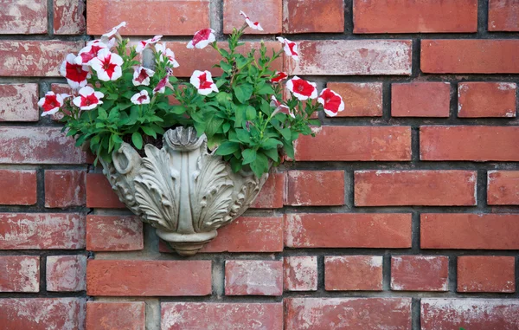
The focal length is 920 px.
[request] How far does the camera sit from the point at <486, 133>? A rough figure will do.
[reply] 1.6 metres.
[request] depth of the red brick at <348, 230>
A rough figure will do.
[reply] 1.6 metres.
[request] Depth to the ornate stone planter, please. A rough figure will do.
[reply] 1.5 metres.
[request] Quick one: depth of the petunia plant? A rough figure will do.
[reply] 1.4 metres.
